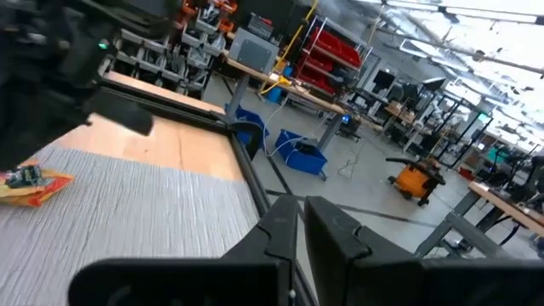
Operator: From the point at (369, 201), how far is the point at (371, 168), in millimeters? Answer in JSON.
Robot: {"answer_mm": 1242}
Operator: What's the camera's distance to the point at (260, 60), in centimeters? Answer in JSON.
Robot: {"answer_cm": 221.0}
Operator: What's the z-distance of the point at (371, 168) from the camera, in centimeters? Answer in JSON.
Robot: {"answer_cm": 413.2}
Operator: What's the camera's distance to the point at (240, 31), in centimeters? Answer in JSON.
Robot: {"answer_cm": 209.9}
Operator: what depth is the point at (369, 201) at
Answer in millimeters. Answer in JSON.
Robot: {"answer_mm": 3008}
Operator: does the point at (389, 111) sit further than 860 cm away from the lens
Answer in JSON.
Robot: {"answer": false}
